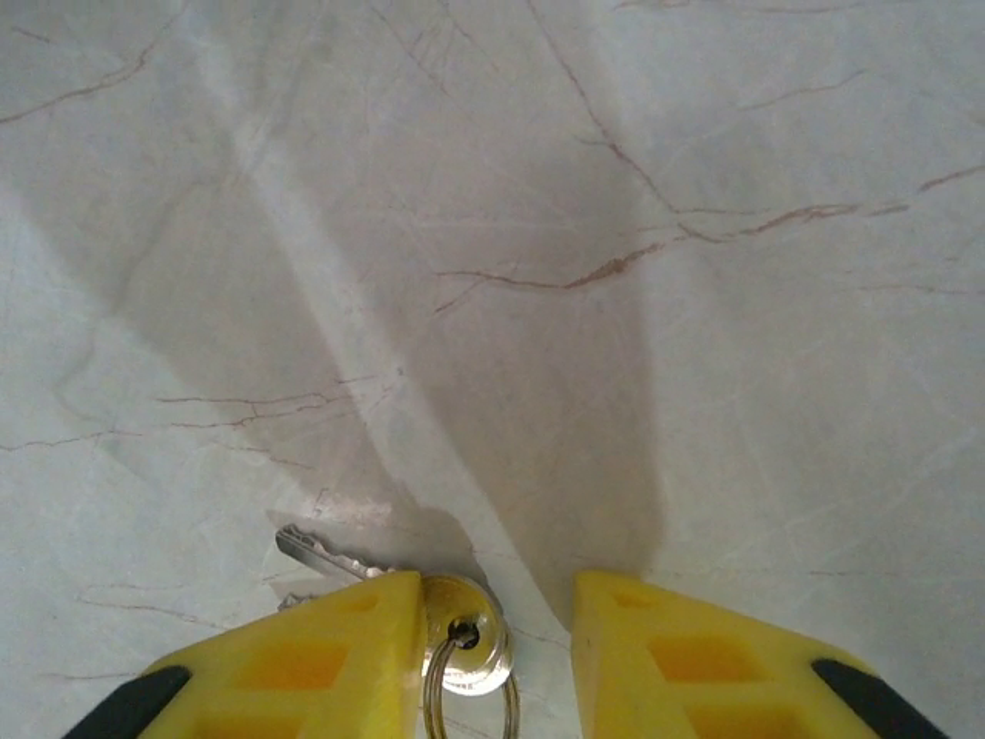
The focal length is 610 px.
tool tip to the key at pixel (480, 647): 0.4 inches.
